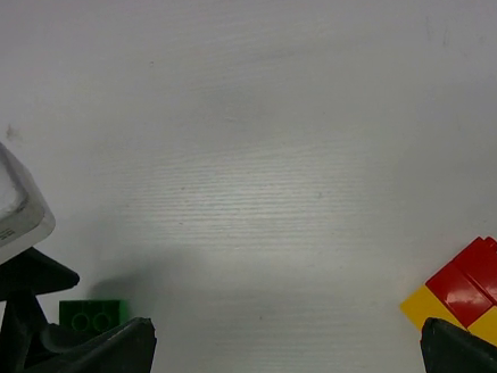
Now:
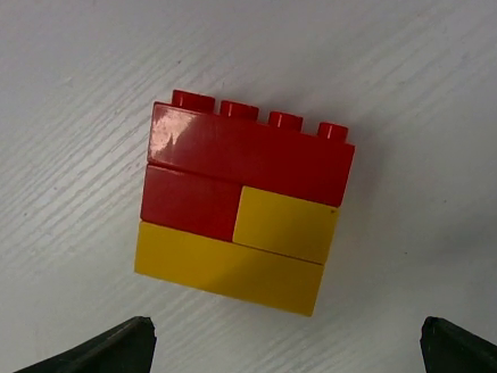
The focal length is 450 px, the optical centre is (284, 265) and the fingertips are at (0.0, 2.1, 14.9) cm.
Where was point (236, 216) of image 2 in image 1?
[479, 318]
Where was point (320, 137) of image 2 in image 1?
out of view
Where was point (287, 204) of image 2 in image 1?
out of view
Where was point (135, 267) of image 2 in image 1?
[401, 304]
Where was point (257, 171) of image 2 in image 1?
out of view
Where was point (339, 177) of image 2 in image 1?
out of view
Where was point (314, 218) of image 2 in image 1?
out of view
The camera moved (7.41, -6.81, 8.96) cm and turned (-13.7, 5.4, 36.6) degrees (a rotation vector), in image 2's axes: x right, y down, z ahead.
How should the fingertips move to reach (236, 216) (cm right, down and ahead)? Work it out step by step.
Same point in image 1: (479, 318)
Lens distortion: small
With the camera's turn undone = (479, 318) rotated by (13.7, -5.4, -36.6) degrees = (398, 103)
Disparity in x = 398 - 236 = 162 px
Pixels from centre = 398 - 284 = 114 px
Depth = (focal length · move right - pixels from centre · move ahead) / disparity = (450 · 7.41 - 114 · 8.96) / 162 = (3334.5 - 1021.44) / 162 = 2313.06 / 162 = 14.3 cm
Right of the camera = (x - centre x) · depth / focal length = (236 - 284) · 14.3 / 450 = -1.5 cm
Down from the camera = (y - centre y) · depth / focal length = (216 - 265) · 14.3 / 450 = -1.6 cm
Offset = (right, down, depth) - fingertips = (-1.5, -1.6, 14.3) - (0.0, 2.1, 14.9) = (-1.5, -3.7, -0.6) cm
If I closed now, would that point be between the fingertips? no
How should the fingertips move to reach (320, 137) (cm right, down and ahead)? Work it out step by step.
Same point in image 1: out of view, so can't triangulate
Depth by eye ≈ 13.4 cm
Right of the camera = (x - centre x) · depth / focal length = (320 - 284) · 13.4 / 450 = 1.1 cm
Down from the camera = (y - centre y) · depth / focal length = (137 - 265) · 13.4 / 450 = -3.8 cm
Offset = (right, down, depth) - fingertips = (1.1, -3.8, 13.4) - (0.0, 2.1, 14.9) = (1.1, -5.9, -1.5) cm
If I closed now, would that point be between the fingertips? no
